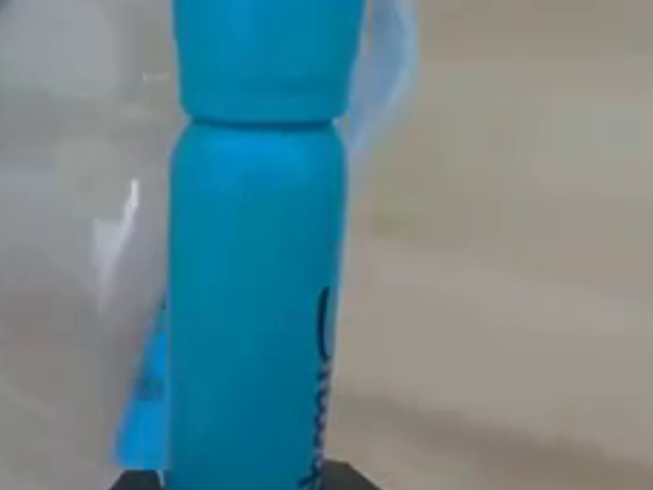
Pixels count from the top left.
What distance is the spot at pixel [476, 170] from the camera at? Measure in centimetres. 23.0 cm
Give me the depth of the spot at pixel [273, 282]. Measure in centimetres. 8.5 cm
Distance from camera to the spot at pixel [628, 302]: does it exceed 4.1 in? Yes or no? Yes
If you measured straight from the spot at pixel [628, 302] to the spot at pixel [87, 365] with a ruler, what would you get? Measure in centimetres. 13.7 cm
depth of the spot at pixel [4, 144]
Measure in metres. 0.225 m
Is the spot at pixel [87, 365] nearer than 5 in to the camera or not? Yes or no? No
